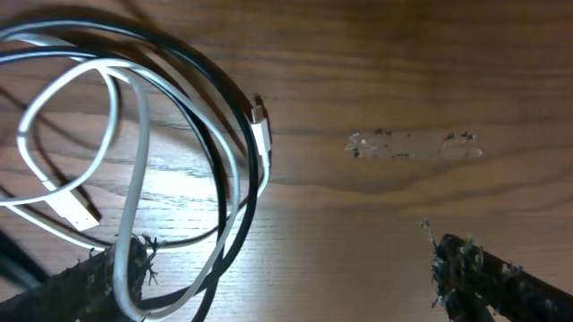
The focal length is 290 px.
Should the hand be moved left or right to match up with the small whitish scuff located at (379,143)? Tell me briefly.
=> Going by the photo, right.
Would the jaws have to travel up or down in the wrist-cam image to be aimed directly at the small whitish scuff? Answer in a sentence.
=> I'd say up.
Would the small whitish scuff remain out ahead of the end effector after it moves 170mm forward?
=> no
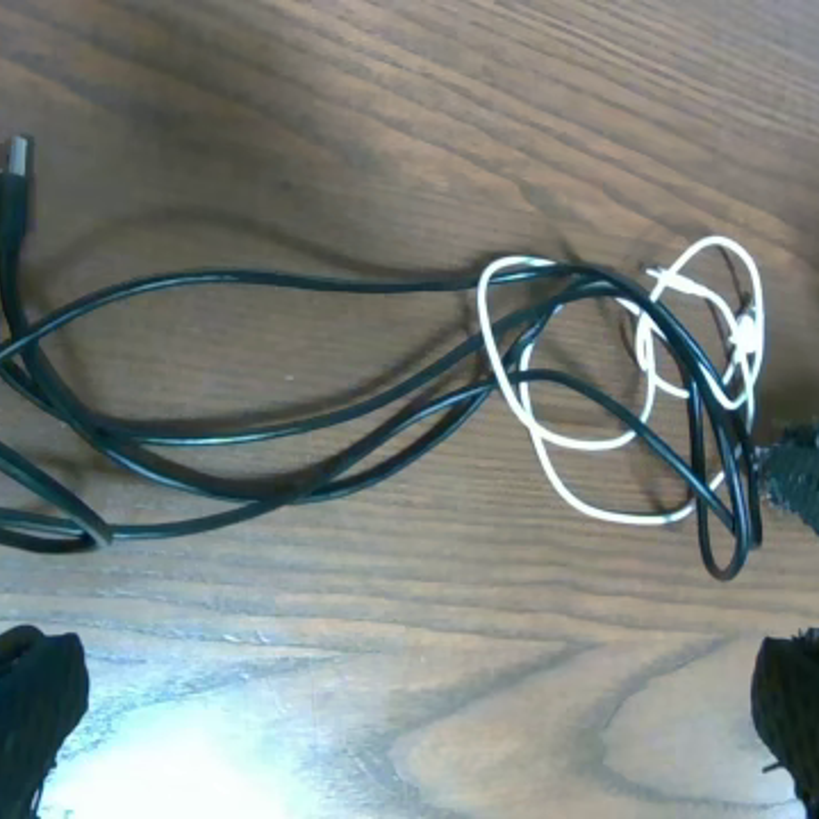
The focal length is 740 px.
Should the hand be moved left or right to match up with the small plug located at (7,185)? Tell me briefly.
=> Going by the photo, left.
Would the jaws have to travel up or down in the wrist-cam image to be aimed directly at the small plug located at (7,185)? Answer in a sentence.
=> I'd say up.
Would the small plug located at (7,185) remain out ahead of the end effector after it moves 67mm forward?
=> yes
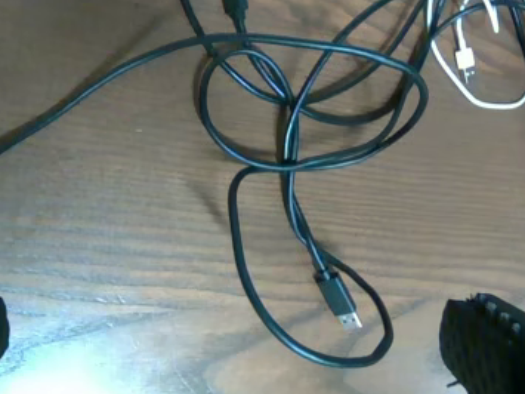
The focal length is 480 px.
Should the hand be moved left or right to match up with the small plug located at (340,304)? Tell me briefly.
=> Going by the photo, right.
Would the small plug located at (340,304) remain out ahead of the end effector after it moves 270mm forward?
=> no
